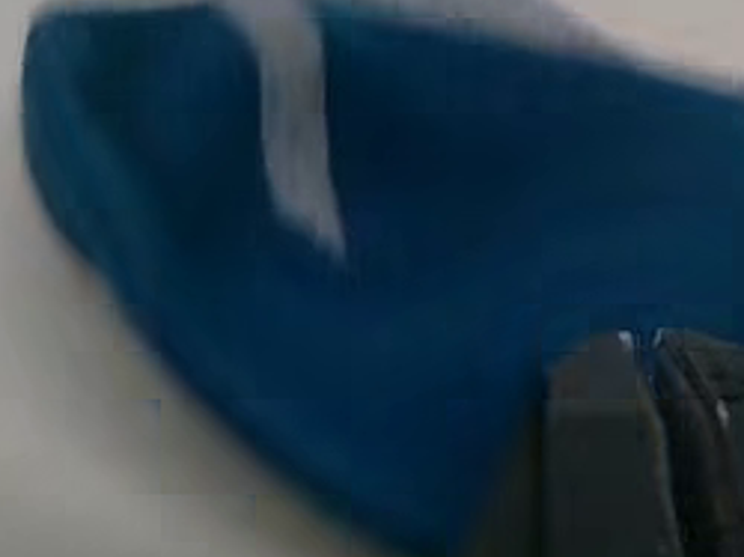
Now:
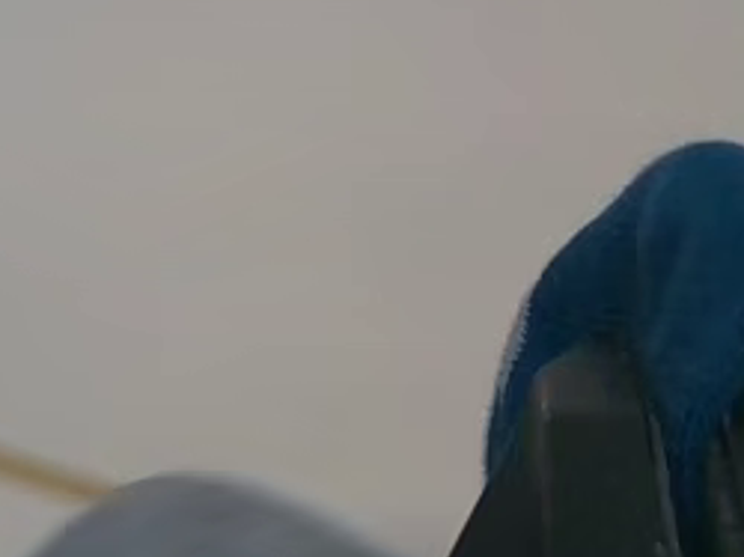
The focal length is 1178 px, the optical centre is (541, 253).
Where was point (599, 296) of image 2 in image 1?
on the gripper
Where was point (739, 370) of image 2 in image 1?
on the gripper
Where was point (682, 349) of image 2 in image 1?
on the gripper
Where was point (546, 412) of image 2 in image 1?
on the gripper
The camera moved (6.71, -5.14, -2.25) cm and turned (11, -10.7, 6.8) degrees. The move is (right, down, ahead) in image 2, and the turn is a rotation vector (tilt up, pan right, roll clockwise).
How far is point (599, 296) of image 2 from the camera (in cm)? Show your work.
Match in image 1: it moves with the camera, so can't triangulate
Depth by eye ≈ 9.3 cm
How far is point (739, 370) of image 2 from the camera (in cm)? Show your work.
Match in image 1: it moves with the camera, so can't triangulate
Depth by eye ≈ 7.8 cm
